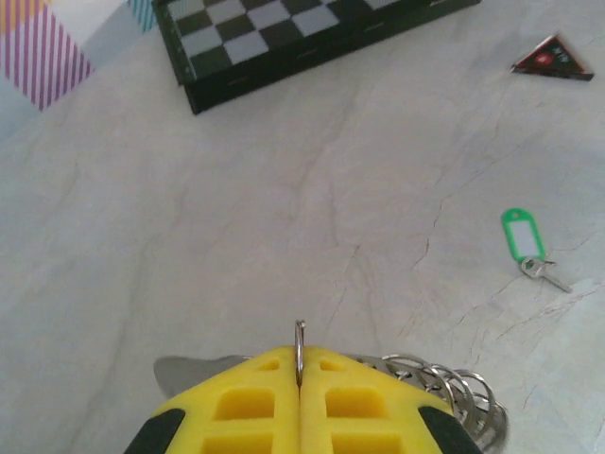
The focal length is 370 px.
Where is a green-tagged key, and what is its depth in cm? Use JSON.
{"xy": [522, 236], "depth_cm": 28.2}
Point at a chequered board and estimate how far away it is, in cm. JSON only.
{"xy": [284, 38], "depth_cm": 38.4}
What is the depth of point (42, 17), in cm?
42.2
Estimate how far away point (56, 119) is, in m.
0.441
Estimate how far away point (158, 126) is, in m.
0.408
